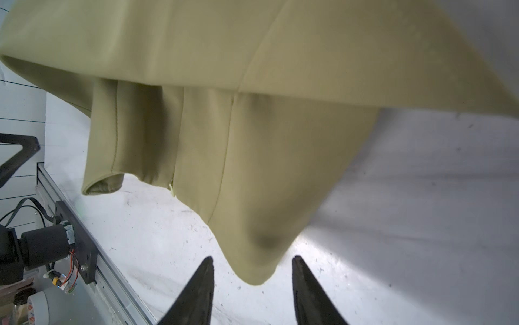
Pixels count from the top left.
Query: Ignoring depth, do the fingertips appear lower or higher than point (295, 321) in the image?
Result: In the image, the fingertips appear higher than point (295, 321).
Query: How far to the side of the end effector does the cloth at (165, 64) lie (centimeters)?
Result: 5.2 cm to the left, more or less.
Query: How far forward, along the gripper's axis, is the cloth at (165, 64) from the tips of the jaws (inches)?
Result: Looks like 2.1 in.
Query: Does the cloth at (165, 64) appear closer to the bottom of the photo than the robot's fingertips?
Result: No.
